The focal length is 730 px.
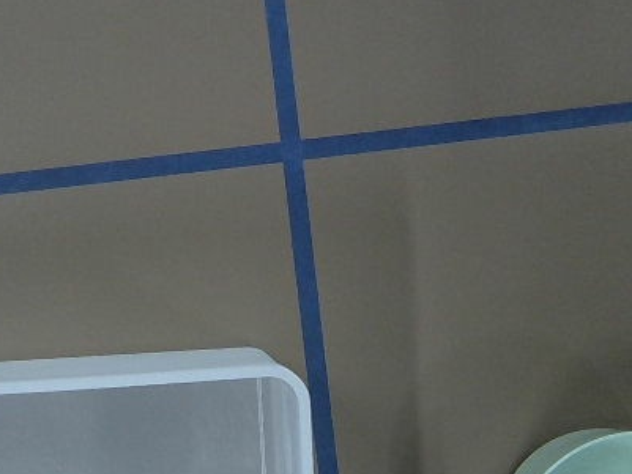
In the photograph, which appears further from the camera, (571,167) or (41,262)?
(571,167)

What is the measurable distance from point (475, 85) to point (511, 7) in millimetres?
41

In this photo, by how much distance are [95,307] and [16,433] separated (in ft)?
0.24

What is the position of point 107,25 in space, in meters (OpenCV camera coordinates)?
(-0.099, -0.101, 0.346)

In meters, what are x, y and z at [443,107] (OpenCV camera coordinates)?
(0.061, -0.062, 0.364)

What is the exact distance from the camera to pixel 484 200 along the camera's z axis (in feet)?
1.20

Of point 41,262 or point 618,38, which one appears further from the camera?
point 618,38

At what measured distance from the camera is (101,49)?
346 millimetres

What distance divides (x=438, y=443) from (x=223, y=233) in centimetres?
14.9

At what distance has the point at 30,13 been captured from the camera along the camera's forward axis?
1.122ft

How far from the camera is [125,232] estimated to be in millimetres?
348

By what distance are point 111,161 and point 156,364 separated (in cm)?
10.0

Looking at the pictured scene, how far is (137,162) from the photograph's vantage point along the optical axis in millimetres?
348

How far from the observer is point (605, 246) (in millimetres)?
373

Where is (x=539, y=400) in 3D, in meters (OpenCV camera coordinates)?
(0.110, 0.081, 0.371)

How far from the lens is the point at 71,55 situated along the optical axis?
34.4 centimetres

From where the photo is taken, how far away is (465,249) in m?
0.37

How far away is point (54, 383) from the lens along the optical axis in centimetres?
34.4

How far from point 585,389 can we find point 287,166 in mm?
185

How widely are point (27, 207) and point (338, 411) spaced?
0.18 metres
